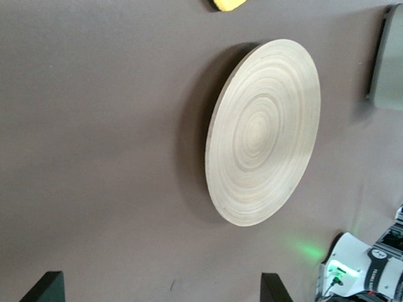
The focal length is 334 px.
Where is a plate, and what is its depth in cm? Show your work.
Pixel: (265, 133)
Edges: (232, 224), (292, 42)
Size in the image = sqrt((292 - 232)^2 + (224 - 42)^2) = 192 px
True size: about 29.3 cm
Depth = focal length * true size / size in the image = 334 * 29.3 / 192 = 51.0 cm
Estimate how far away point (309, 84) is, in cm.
57.8
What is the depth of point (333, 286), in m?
1.023
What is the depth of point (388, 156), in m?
1.159
